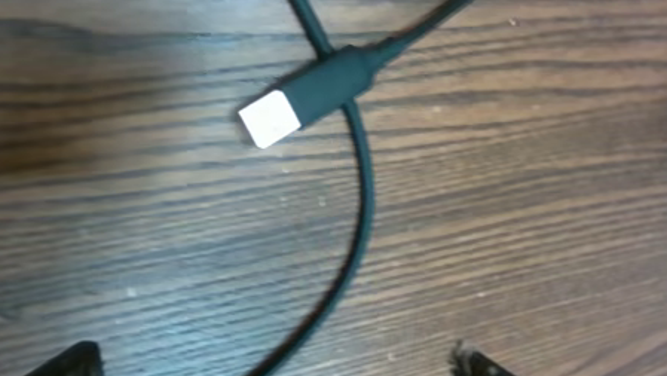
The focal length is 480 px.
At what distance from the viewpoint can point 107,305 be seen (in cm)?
13.6

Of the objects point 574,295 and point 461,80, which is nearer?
point 461,80

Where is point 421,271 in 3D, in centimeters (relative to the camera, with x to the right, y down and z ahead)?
(3.1, 3.0, 17.8)

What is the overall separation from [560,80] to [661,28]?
0.156 feet

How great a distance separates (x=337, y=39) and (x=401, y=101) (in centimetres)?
2.9

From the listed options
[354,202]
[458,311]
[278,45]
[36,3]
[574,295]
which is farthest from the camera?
[574,295]

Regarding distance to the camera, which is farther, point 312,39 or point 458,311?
point 458,311

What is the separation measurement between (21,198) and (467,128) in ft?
0.457

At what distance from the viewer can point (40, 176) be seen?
0.121 metres

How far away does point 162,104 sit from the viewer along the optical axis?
0.424 ft

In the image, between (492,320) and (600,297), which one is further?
(600,297)

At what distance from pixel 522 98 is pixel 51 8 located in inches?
5.87

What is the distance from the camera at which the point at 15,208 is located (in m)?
0.121

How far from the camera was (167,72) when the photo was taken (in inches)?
5.03

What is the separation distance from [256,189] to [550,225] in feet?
0.391

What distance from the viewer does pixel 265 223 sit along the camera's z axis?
15.0 cm

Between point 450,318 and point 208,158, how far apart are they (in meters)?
0.112

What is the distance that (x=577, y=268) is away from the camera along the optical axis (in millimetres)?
208

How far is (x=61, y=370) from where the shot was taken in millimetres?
73

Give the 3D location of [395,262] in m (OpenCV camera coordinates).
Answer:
(0.021, 0.026, 0.172)

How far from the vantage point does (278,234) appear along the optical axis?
152 millimetres

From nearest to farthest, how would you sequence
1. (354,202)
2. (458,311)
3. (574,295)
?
1. (354,202)
2. (458,311)
3. (574,295)

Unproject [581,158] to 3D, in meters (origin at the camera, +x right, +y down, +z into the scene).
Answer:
(0.093, -0.011, 0.193)
